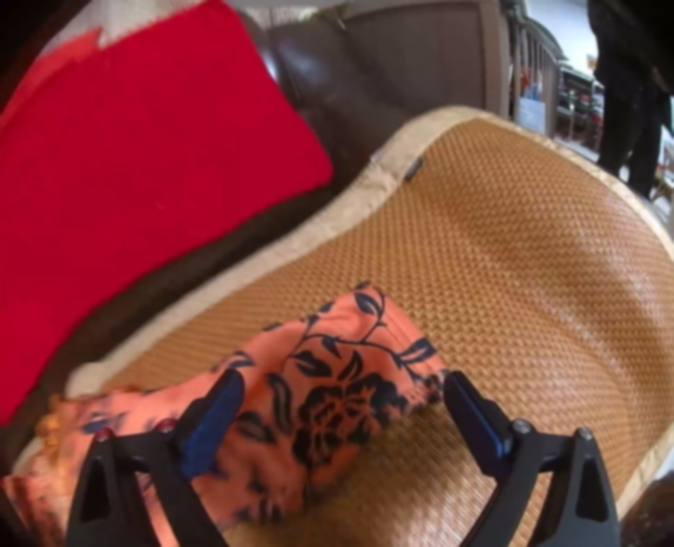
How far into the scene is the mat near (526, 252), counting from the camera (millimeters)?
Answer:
192 mm
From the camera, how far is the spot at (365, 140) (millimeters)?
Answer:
334 mm
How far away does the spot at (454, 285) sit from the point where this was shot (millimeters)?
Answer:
198 mm
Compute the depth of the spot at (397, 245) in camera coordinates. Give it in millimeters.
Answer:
238 mm
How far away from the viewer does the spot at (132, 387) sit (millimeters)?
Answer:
170 mm
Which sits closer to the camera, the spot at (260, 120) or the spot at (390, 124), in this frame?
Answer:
the spot at (260, 120)
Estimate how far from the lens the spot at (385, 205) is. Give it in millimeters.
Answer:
272 mm
